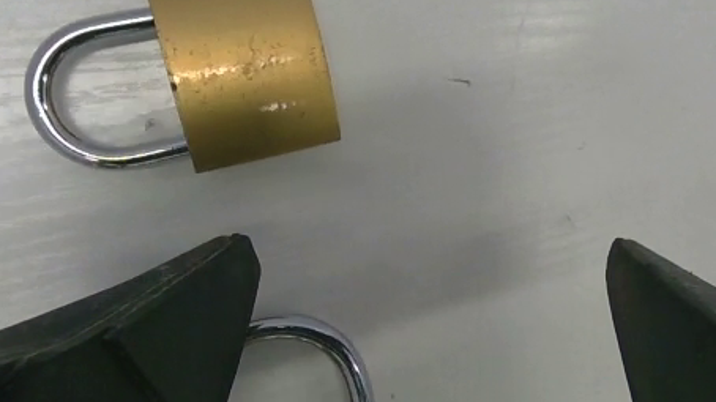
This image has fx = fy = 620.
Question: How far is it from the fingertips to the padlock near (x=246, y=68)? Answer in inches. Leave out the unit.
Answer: 2.6

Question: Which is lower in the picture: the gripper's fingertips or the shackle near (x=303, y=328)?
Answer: the shackle near (x=303, y=328)

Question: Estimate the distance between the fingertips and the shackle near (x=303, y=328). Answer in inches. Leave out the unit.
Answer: 2.1

